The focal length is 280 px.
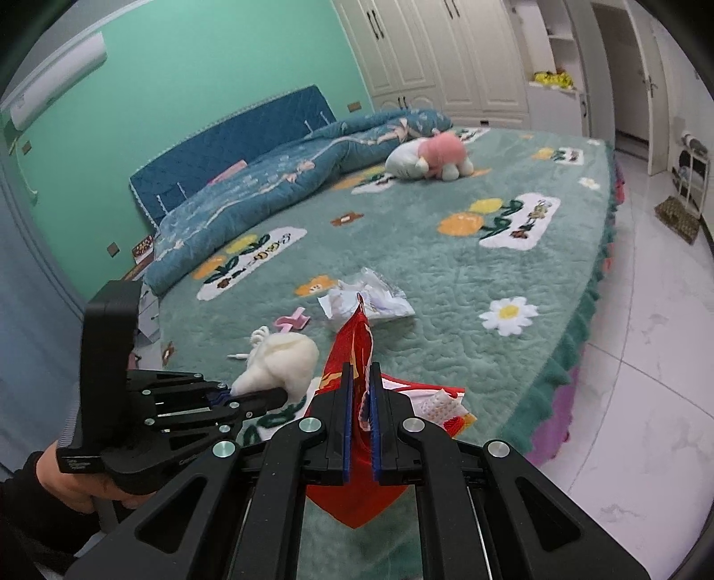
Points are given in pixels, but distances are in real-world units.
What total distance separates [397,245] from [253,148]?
6.239 feet

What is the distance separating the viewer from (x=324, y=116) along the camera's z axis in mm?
2029

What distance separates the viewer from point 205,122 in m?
1.53

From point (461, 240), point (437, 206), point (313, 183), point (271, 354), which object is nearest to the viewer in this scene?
point (271, 354)

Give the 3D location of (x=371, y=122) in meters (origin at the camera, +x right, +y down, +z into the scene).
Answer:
(0.093, -1.083, 1.401)

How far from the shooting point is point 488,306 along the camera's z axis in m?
0.33

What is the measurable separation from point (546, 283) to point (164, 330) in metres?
0.86

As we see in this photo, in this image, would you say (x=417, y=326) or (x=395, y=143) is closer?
(x=417, y=326)

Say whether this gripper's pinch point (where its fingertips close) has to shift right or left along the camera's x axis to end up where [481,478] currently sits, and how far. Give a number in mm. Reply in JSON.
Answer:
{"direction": "right", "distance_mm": 33}

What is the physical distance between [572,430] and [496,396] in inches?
24.34

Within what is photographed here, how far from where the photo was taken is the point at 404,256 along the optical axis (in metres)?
0.47

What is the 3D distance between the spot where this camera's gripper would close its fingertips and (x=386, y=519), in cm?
16.1

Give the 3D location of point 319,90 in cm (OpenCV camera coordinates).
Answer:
(-32.8, -189.1, 191.7)

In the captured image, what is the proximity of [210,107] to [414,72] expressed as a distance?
172.5 centimetres

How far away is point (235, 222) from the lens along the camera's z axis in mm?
860

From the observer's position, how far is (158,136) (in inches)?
52.95

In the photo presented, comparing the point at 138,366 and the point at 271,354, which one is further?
the point at 138,366

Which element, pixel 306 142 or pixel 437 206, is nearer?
pixel 437 206

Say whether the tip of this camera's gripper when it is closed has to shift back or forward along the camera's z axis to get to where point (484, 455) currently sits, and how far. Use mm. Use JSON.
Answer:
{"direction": "back", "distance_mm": 68}

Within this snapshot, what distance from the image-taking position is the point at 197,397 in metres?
0.17

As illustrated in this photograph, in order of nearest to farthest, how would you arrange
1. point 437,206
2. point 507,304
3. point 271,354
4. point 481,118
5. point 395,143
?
point 271,354 < point 507,304 < point 437,206 < point 395,143 < point 481,118

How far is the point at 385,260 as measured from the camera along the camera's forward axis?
1.610ft

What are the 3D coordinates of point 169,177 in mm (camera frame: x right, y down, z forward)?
(-1342, -893, 1492)

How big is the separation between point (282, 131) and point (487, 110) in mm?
1655

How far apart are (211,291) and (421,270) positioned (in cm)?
53.3

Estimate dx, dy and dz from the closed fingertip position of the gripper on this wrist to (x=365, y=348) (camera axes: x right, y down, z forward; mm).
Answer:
(3, -14, 5)

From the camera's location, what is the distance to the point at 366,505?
0.11 metres
